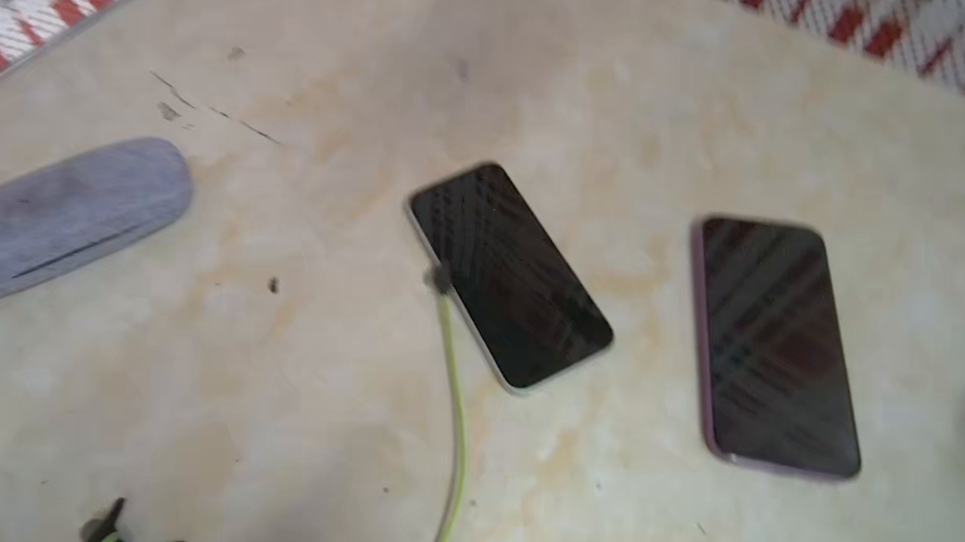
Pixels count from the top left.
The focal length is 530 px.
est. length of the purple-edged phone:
142 mm
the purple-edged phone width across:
75 mm
